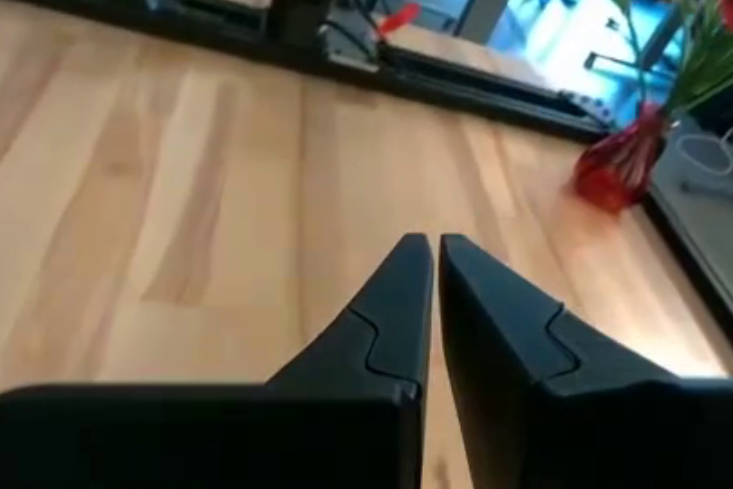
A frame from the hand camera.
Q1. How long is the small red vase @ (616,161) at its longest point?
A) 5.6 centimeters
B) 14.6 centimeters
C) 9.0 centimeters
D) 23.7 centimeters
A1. C) 9.0 centimeters

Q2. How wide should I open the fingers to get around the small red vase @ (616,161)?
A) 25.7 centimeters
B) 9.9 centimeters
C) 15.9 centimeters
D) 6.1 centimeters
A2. D) 6.1 centimeters

